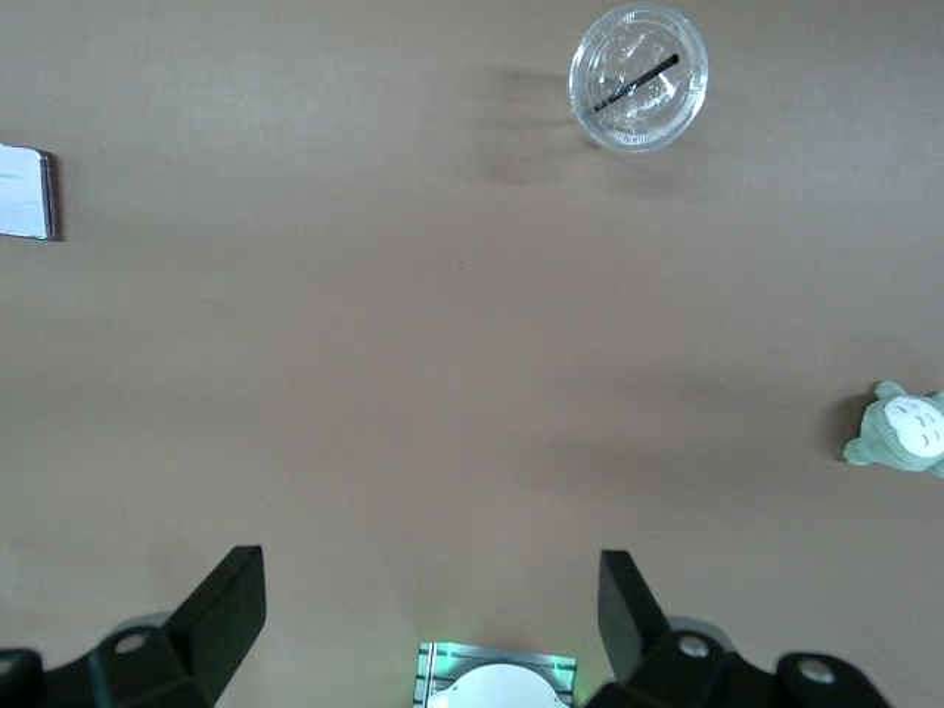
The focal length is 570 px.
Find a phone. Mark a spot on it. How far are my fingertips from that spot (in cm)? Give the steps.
Where the fingertips would meet: at (438, 564), depth ≈ 16.4 cm
Phone: at (27, 192), depth ≈ 55.7 cm
Ahead = object depth − fingertip depth = 55.7 − 16.4 = 39.3 cm
Right of the fingertips ≈ -43.1 cm
Down from the fingertips ≈ -22.1 cm
Total distance = √(ahead² + right² + down²) = √(39.3² + (-43.1)² + (-22.1)²) = 62.4 cm
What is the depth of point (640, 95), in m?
0.41
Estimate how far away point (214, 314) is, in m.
0.60
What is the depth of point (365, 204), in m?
0.57
